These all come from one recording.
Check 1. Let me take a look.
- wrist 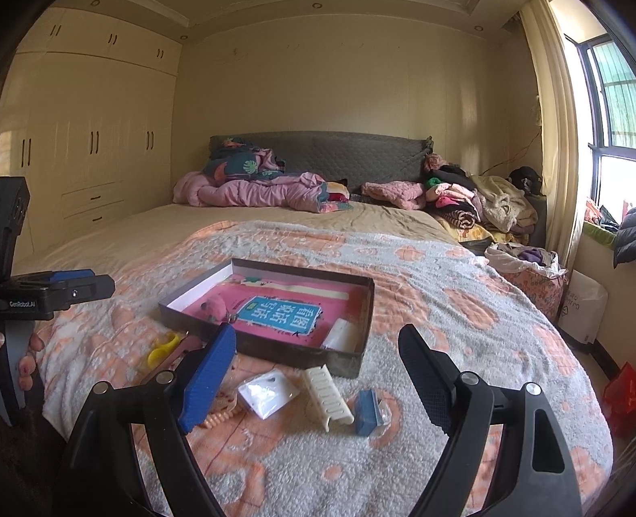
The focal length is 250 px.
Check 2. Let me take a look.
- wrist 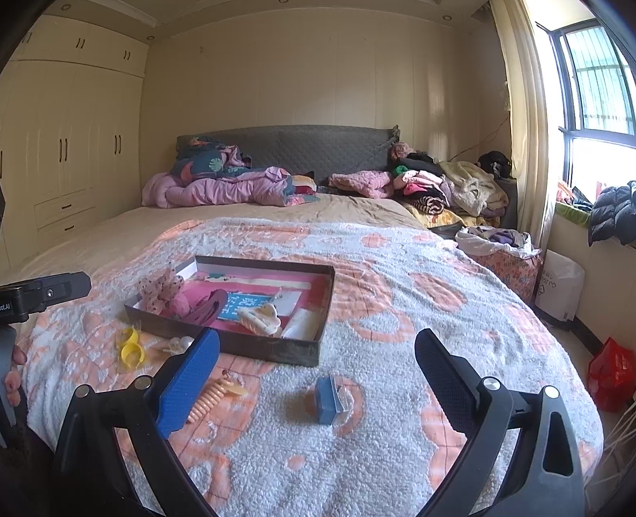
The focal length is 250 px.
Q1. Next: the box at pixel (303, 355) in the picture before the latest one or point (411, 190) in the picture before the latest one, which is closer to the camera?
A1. The box at pixel (303, 355) in the picture before the latest one.

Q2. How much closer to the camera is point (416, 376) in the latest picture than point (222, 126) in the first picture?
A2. 2.07 meters.

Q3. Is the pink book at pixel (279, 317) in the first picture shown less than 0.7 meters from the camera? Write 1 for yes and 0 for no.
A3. 1

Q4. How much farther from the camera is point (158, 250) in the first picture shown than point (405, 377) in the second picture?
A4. 0.42 meters.

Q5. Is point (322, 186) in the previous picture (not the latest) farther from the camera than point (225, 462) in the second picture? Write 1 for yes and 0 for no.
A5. 1

